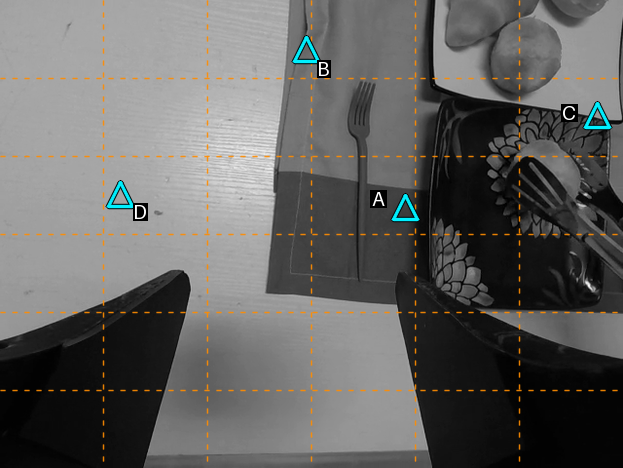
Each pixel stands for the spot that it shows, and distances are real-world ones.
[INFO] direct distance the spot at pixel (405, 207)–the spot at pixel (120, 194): 25.4 cm.
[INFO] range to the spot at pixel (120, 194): 31.9 cm.
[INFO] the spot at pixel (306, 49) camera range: 34.3 cm.
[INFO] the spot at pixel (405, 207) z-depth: 36.3 cm.
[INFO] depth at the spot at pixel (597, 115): 38.3 cm.
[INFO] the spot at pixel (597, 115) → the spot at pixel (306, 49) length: 30.2 cm.
